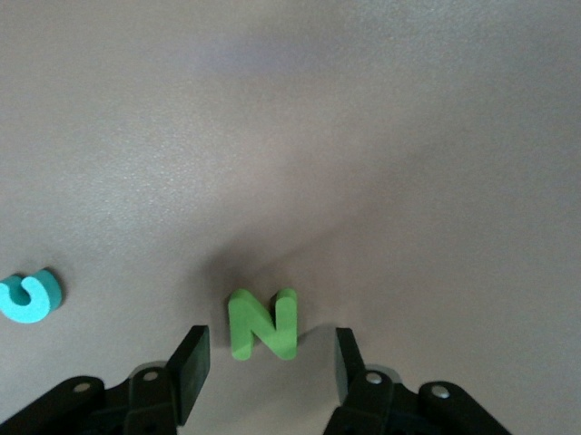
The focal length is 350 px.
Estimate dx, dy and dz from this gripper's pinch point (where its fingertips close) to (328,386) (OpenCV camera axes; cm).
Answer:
(2.8, 2.0, 1.0)

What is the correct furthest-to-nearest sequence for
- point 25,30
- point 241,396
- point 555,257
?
point 241,396 > point 555,257 > point 25,30

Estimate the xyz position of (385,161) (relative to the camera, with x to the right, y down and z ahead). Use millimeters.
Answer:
(37, -24, 143)

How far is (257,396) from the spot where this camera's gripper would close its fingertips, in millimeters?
30

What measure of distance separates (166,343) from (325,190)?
0.105m

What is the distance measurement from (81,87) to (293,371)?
0.154m

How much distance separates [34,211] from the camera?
0.149m

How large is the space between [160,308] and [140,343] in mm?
22

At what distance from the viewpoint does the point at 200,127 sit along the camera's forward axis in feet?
0.456

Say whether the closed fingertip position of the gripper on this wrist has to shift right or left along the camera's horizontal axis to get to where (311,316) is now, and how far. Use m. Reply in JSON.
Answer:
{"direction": "right", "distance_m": 0.019}

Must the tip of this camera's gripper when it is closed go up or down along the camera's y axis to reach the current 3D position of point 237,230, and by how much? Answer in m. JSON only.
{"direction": "up", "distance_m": 0.058}

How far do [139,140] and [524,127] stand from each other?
6.06 inches

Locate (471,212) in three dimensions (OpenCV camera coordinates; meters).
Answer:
(0.076, -0.004, 0.149)

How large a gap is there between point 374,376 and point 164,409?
64 millimetres

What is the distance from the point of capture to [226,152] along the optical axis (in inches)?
5.58

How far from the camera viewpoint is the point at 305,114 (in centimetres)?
13.8

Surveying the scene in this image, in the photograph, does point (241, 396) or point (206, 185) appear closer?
point (206, 185)

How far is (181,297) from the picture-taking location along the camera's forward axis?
0.526ft

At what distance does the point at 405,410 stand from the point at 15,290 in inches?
6.51

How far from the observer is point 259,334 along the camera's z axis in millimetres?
157

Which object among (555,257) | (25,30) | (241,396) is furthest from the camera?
(241,396)

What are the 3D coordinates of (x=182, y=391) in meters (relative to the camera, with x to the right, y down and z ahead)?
(-0.039, 0.059, 0.121)

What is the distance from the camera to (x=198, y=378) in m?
0.143

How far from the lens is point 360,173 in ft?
0.474

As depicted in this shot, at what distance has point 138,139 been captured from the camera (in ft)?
0.460

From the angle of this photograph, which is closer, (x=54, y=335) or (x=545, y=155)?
(x=545, y=155)

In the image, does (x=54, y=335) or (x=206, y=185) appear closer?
(x=206, y=185)
